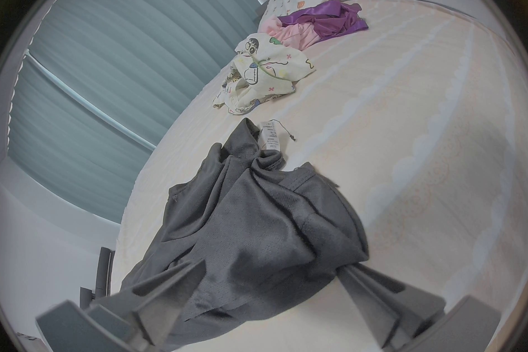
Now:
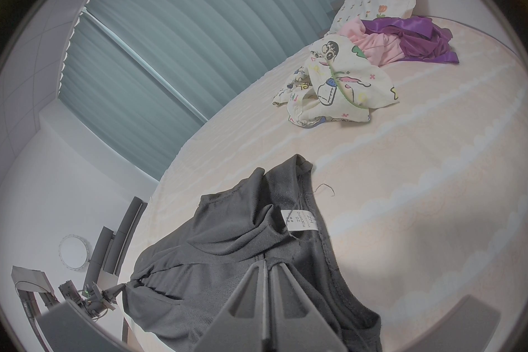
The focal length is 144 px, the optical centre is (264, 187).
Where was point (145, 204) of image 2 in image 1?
[113, 252]
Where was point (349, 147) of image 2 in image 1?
[282, 112]
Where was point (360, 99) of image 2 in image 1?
[281, 74]
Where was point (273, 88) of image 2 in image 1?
[212, 96]
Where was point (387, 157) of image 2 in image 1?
[313, 107]
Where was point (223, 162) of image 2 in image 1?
[178, 171]
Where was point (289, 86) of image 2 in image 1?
[223, 86]
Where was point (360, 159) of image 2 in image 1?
[292, 116]
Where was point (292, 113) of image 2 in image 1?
[229, 104]
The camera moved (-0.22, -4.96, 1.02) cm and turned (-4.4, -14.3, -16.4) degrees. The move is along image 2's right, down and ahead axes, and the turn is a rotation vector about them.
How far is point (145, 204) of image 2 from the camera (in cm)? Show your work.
In image 1: (113, 252)
Lens distortion: too large to triangulate
Depth ≈ 188.6 cm
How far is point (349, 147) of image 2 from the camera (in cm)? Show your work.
In image 1: (282, 112)
Lens distortion: too large to triangulate
Depth ≈ 14.7 cm
